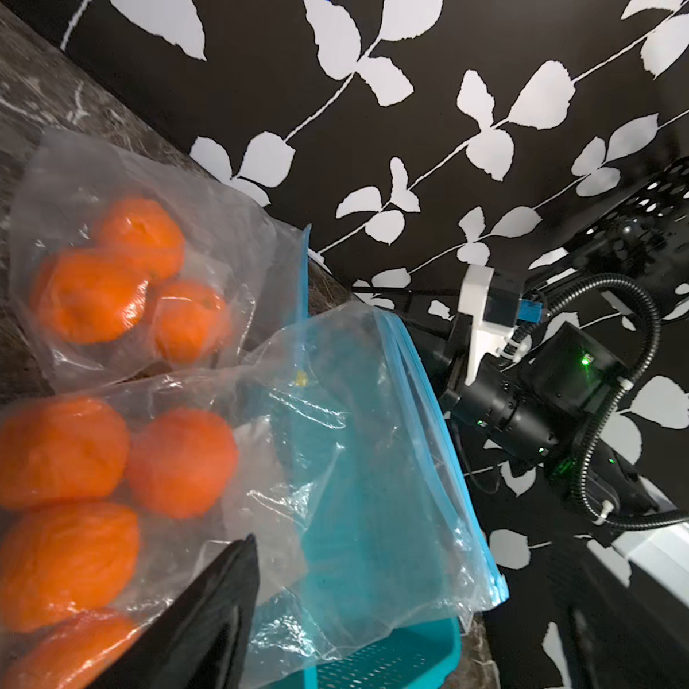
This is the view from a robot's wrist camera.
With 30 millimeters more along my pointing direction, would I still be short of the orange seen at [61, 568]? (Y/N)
Y
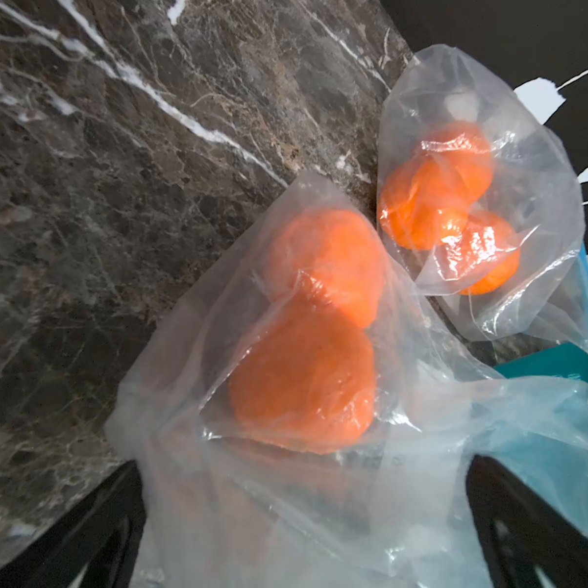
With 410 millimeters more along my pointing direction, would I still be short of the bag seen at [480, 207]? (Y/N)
N
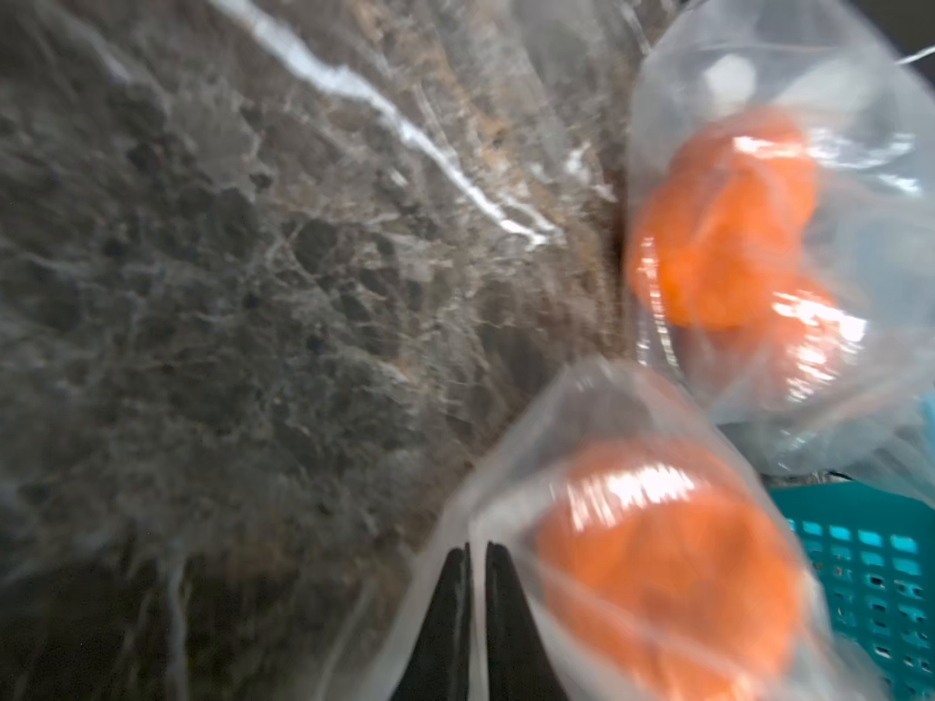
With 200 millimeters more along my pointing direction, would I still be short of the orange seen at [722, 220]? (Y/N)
N
